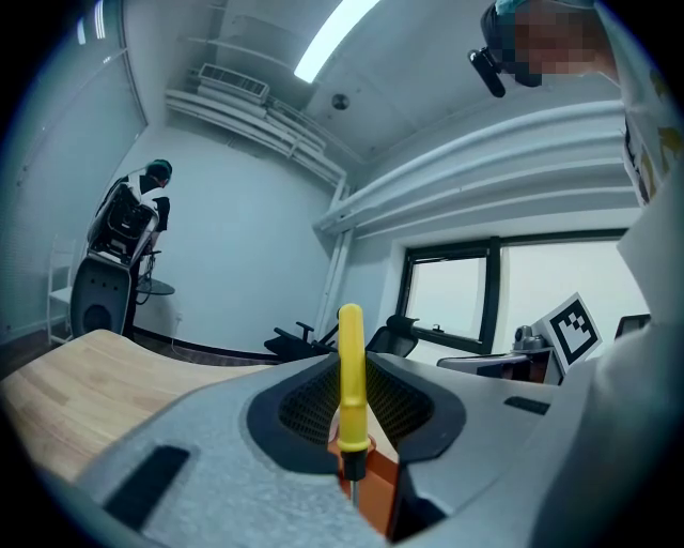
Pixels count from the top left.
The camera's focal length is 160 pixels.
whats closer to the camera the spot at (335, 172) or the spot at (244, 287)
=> spot at (244, 287)
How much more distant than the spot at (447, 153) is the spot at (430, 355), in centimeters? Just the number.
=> 52
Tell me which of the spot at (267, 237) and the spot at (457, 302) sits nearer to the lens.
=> spot at (457, 302)
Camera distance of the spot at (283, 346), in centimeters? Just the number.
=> 136
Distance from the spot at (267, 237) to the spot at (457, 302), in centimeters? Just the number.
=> 219
